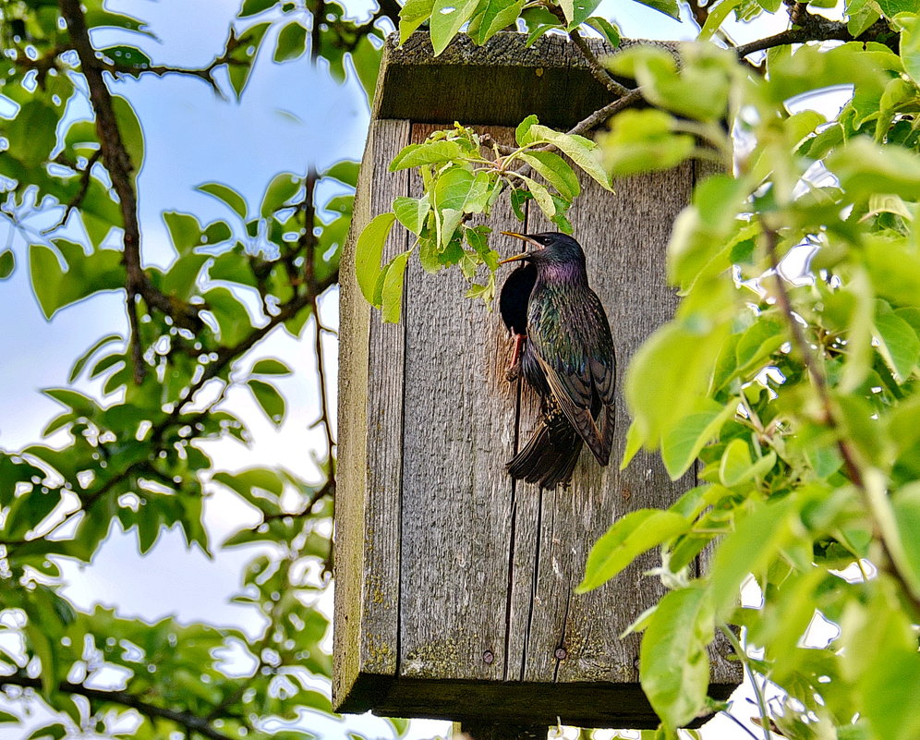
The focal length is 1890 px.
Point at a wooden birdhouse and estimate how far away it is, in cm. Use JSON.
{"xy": [460, 427], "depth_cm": 147.1}
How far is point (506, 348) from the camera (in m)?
1.496
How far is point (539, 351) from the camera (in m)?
1.481
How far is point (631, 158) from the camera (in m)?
0.879
